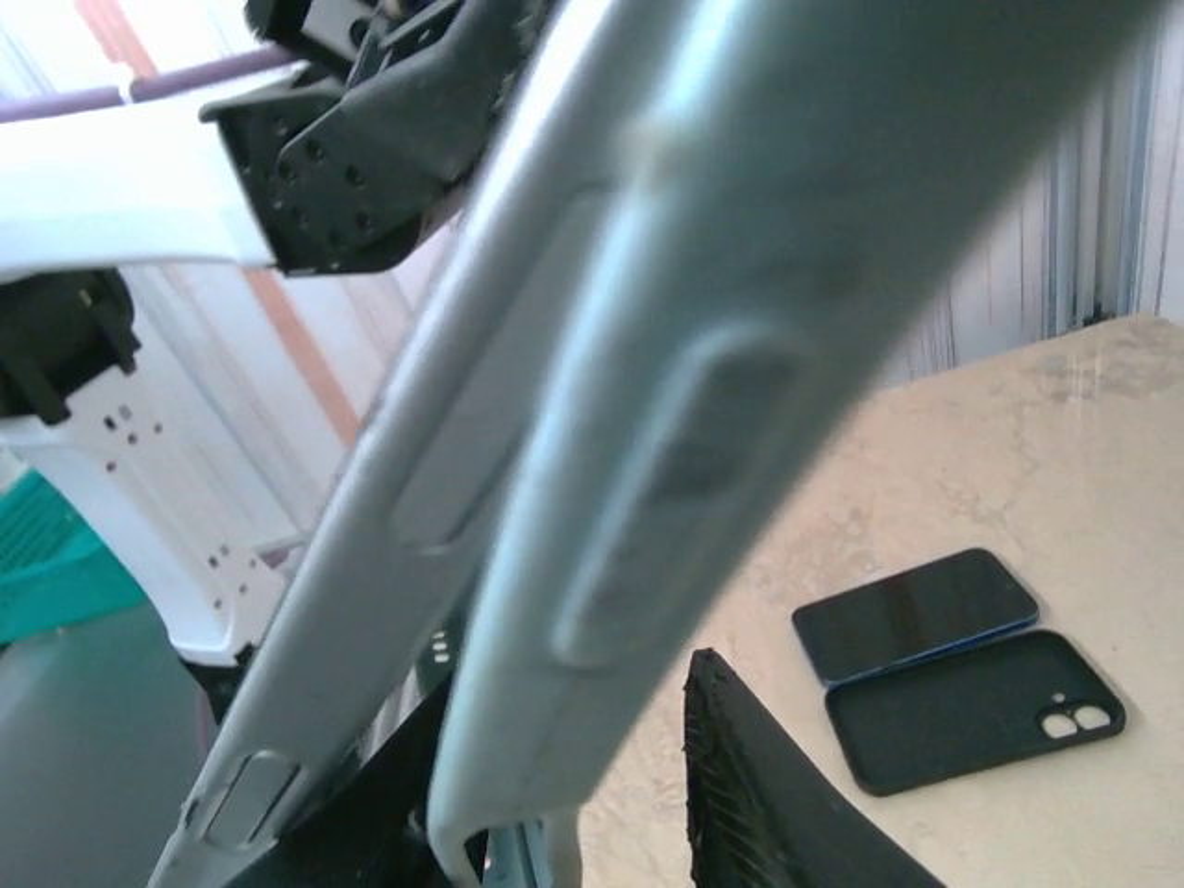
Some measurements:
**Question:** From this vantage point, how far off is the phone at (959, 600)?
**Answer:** 484 millimeters

